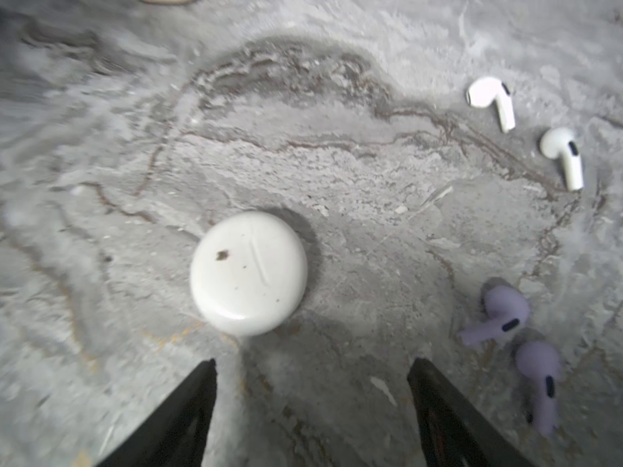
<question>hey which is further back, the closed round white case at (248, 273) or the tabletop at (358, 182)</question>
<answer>Ranking the closed round white case at (248, 273) and the tabletop at (358, 182) by depth, the farther comes out as the tabletop.</answer>
